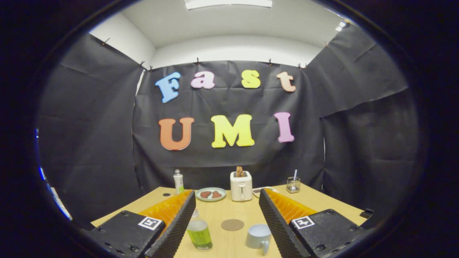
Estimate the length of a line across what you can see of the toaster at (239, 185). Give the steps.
Physical span ≈ 12.0 cm
Endpoints: (230, 186), (252, 185)
Span in the image = sqrt((252 - 230)^2 + (186 - 185)^2) = 22 px
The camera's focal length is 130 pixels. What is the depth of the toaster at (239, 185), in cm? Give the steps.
Depth = focal length * physical span / span in the image = 130 * 12.0 / 22 = 70.9 cm
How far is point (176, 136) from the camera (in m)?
1.002
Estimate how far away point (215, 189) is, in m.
0.861
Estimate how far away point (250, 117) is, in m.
1.067
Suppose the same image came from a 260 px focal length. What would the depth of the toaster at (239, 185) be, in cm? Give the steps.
Depth = focal length * physical span / span in the image = 260 * 12.0 / 22 = 141.8 cm
